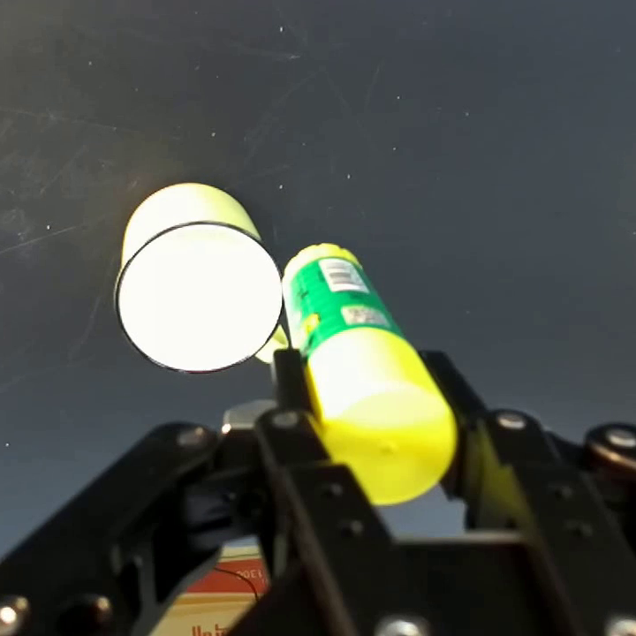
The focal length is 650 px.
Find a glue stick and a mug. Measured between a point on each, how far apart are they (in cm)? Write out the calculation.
Glue stick: at (346, 306), depth ≈ 17.0 cm
Mug: at (200, 295), depth ≈ 35.8 cm
Gap across the image ≈ 5.3 cm
Depth gap = 35.8 − 17.0 = 18.8 cm
Total distance = √(gap across the image² + depth gap²) = √(5.3² + 18.8²) = 19.5 cm
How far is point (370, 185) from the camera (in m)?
0.437
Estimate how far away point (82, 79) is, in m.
0.377
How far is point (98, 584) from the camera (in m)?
0.086
